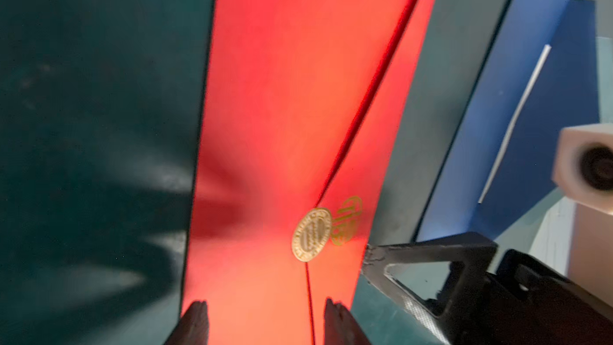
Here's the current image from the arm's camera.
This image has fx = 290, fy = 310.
sideways move needed to align with the red envelope near x=324, y=6? Use m. Answer in a sentence.
Answer:
That's 0.020 meters to the right.
How far vertically does the red envelope near x=324, y=6 sit from the gripper's forward line, in the gripper's own frame? Use m. Tell me briefly.
Answer:
0.085 meters up.
Distance the end effector must still advance to draw level with the red envelope near x=324, y=6? Use m. Answer in a sentence.
Answer:
The red envelope near x=324, y=6 is 0.052 meters ahead.
